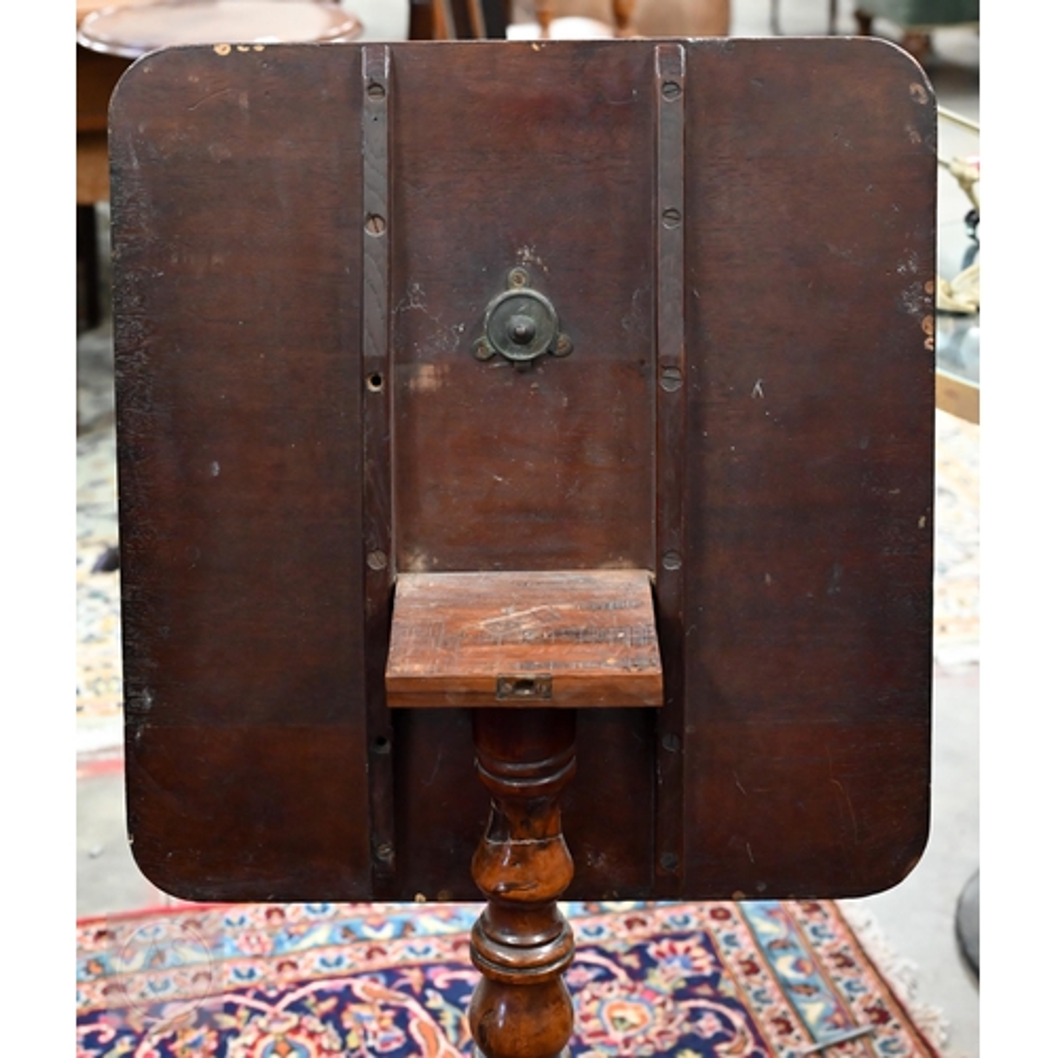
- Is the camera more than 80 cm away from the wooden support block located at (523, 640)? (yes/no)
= yes
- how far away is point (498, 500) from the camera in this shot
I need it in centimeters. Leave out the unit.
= 171.7
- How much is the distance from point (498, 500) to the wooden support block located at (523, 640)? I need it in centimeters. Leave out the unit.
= 13.2
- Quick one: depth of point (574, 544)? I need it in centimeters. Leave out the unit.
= 171.8
